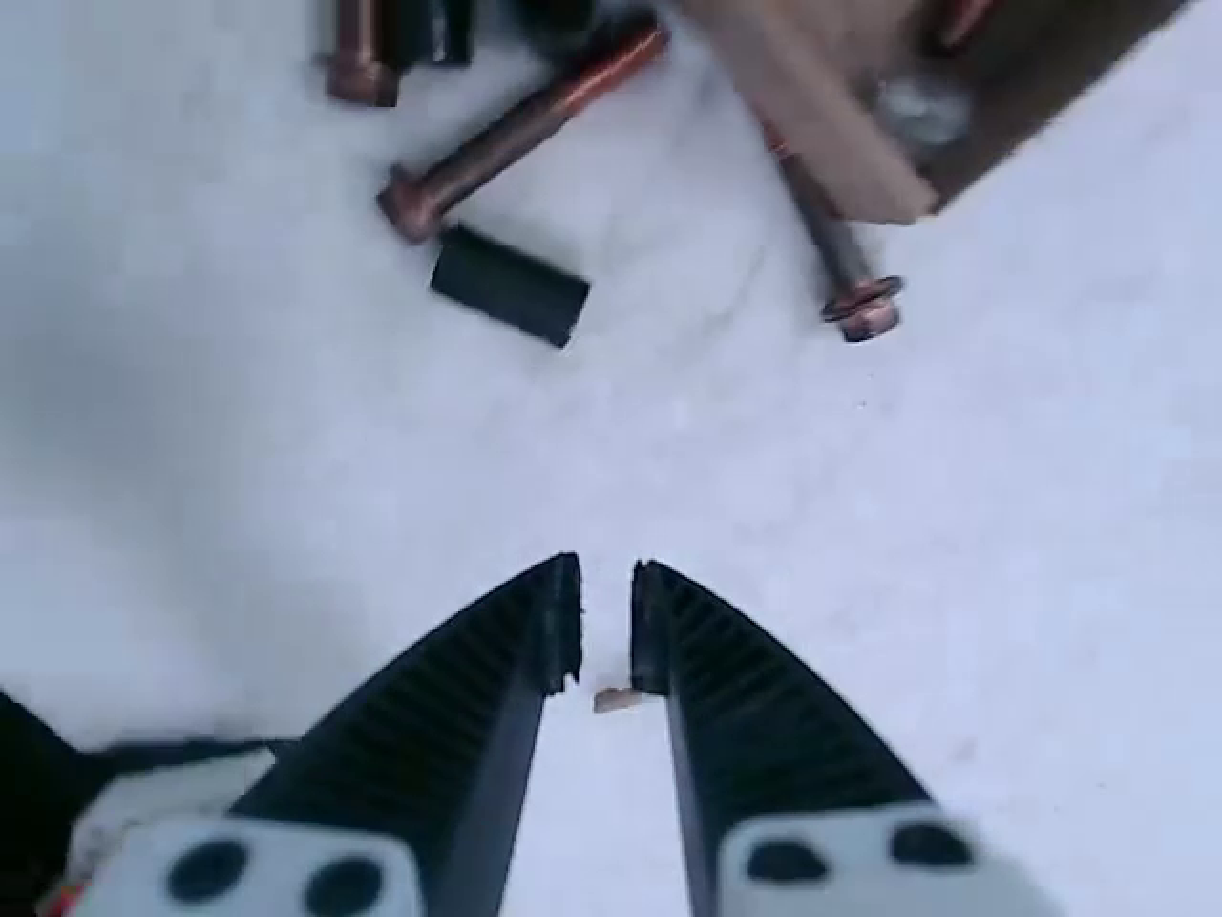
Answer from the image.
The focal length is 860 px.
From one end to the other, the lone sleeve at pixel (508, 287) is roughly 0.03 metres.
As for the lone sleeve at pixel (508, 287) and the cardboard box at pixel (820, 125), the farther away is the lone sleeve.
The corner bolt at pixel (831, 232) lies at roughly 0.20 metres from the camera.
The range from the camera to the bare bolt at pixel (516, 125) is 0.19 metres.
